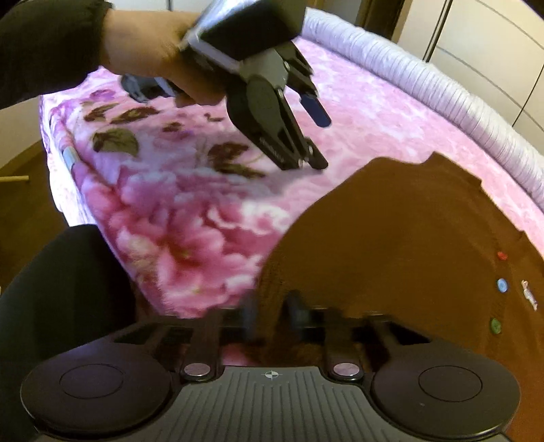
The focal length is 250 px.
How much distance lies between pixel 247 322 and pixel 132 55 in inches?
7.63

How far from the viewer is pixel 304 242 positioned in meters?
0.182

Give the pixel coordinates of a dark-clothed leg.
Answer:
(61, 278)

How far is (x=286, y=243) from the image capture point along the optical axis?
0.181 meters

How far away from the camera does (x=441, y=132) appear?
477 millimetres

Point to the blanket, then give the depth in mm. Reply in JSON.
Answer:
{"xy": [169, 211], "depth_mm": 187}

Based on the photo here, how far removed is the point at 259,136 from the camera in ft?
0.595

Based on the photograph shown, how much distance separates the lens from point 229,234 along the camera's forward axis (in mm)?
187

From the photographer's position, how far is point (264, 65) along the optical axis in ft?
0.542

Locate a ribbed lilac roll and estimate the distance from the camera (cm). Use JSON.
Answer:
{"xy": [469, 115], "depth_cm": 49.2}

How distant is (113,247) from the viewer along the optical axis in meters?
0.167

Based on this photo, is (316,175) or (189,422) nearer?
(189,422)

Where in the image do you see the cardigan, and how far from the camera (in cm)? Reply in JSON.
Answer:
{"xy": [390, 238], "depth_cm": 20.8}

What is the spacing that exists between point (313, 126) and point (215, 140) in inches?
5.92

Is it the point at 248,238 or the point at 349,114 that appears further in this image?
the point at 349,114

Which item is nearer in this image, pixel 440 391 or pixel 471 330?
pixel 440 391

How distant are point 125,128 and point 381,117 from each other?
0.445 meters

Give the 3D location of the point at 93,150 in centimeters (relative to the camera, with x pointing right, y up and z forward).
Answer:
(-19.2, 9.0, 20.9)

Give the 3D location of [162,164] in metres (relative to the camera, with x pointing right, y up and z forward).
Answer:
(-0.105, 0.067, 0.216)

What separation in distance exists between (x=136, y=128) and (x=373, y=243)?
0.275 m

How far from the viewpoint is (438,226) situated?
237 millimetres
